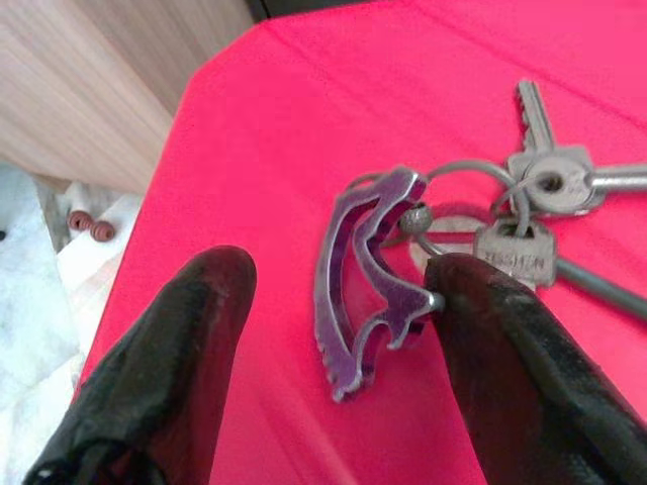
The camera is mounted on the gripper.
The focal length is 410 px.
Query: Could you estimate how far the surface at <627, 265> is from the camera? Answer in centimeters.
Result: It's roughly 10.7 cm from the lens.
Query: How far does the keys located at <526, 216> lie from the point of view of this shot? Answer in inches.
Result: It's 4.5 in away.
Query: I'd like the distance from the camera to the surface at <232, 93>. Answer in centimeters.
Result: The camera is 19.4 cm from the surface at <232, 93>.
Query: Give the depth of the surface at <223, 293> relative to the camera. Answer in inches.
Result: That's 3.0 in.
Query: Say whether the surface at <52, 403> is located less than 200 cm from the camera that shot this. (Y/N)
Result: Y.
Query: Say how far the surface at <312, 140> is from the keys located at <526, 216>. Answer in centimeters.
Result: Estimated: 8.5 cm.
